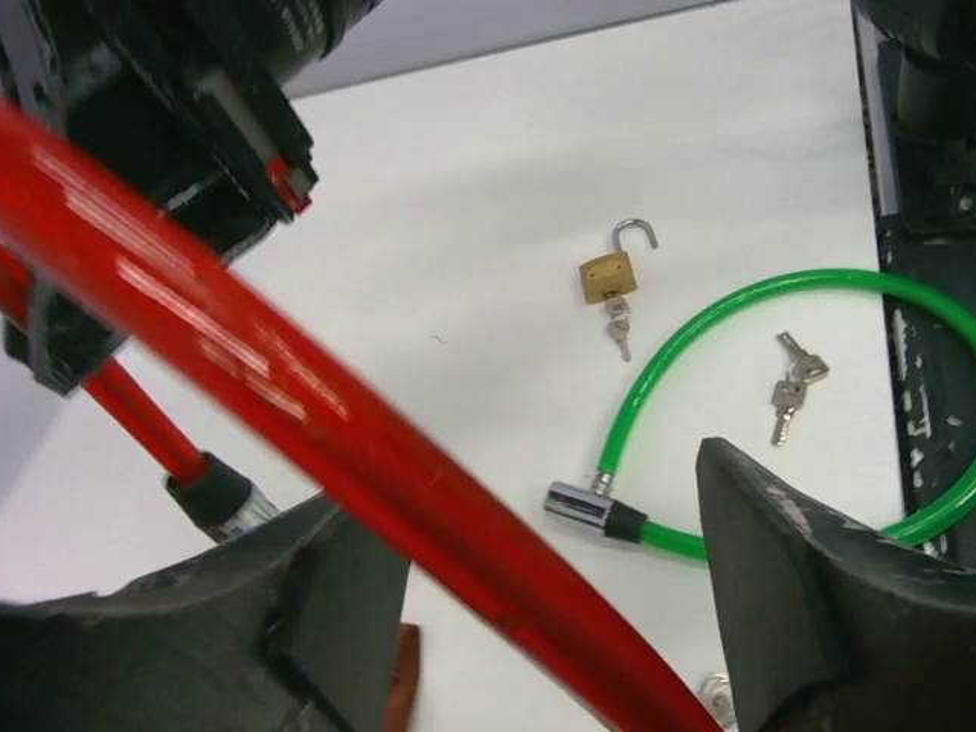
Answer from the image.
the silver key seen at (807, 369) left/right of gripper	right
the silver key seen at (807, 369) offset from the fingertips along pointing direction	16 cm
